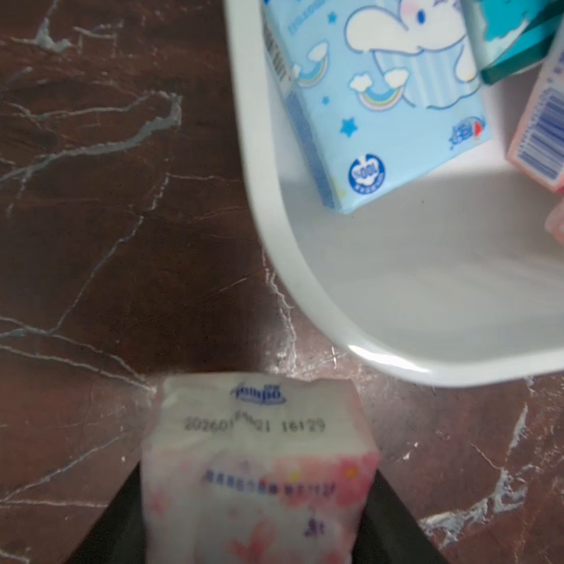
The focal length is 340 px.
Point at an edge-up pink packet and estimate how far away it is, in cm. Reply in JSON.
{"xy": [261, 458], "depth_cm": 6.1}
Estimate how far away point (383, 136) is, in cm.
9.9
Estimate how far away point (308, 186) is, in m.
0.125
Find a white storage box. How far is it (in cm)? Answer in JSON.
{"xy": [431, 324], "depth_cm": 8.5}
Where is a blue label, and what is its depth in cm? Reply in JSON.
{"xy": [366, 173], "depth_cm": 10.1}
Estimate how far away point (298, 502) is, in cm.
6.3
